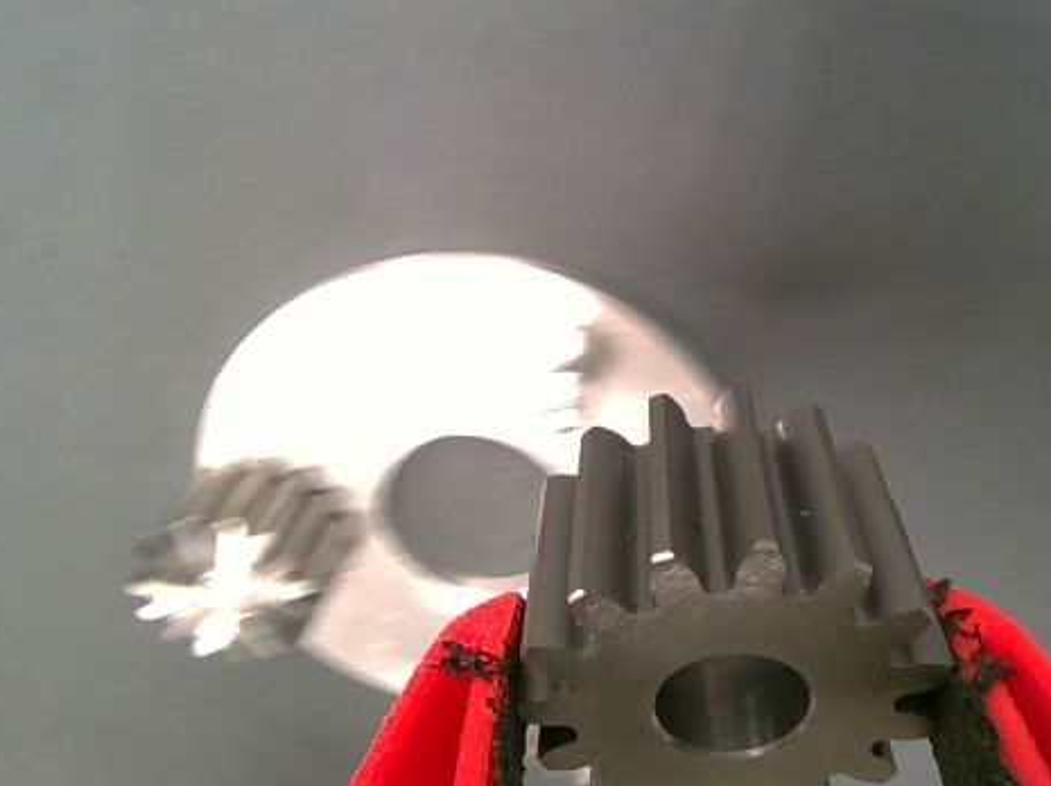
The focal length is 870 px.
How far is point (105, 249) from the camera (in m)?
0.19
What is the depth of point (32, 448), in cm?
21.7
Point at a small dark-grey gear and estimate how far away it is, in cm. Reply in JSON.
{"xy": [731, 638], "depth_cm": 7.8}
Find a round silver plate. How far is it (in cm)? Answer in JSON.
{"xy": [414, 351], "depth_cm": 19.6}
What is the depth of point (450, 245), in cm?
18.8
